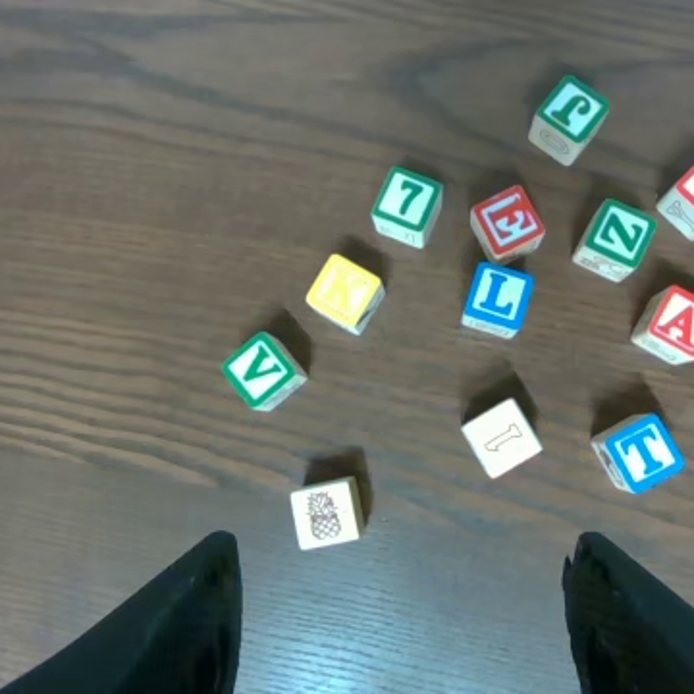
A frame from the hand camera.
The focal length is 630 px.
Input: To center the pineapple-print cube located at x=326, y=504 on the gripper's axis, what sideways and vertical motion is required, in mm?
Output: Left: 35 mm; down: 136 mm
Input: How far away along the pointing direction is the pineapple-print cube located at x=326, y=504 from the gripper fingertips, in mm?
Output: 177 mm
